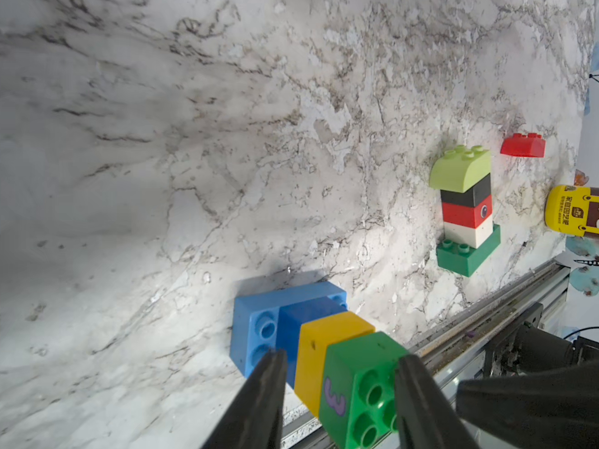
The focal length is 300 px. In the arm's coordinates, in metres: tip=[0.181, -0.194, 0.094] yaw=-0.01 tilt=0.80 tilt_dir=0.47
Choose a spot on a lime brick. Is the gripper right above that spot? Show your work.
Lime brick: pixel (461, 167)
Where the gripper would land: (226, 280)
Error right in the picture ≈ 0.183 m
Error up in the picture ≈ 0.049 m
Picture right, in the arm's axes = (cos(yaw), sin(yaw)) = (cos(-0.01), sin(-0.01)) = (1.000, -0.010)
Picture up, in the arm's axes = (-sin(yaw), cos(yaw)) = (0.010, 1.000)
Move = error right × picture right + error up × picture up = 0.183 × (1.000, -0.010) + 0.049 × (0.010, 1.000) = (0.183, 0.047) m
Target = tip + move = (0.181, -0.194) + (0.183, 0.047) = (0.364, -0.147) m
Distance to move = √(0.183² + 0.047²) = 0.189 m
Lined up (within 0.02 m)? 0.189 ≥ 0.02, so no
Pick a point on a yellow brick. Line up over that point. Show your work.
Yellow brick: pixel (338, 328)
Where the gripper would land: (226, 280)
Error right in the picture ≈ 0.028 m
Error up in the picture ≈ -0.013 m
Picture right, in the arm's axes = (cos(yaw), sin(yaw)) = (cos(-0.01), sin(-0.01)) = (1.000, -0.010)
Picture up, in the arm's axes = (-sin(yaw), cos(yaw)) = (0.010, 1.000)
Move = error right × picture right + error up × picture up = 0.028 × (1.000, -0.010) + (-0.013) × (0.010, 1.000) = (0.028, -0.013) m
Target = tip + move = (0.181, -0.194) + (0.028, -0.013) = (0.209, -0.207) m
Distance to move = √(0.028² + (-0.013)²) = 0.031 m
Lined up to begin with (within 0.02 m)? 0.031 ≥ 0.02, so no
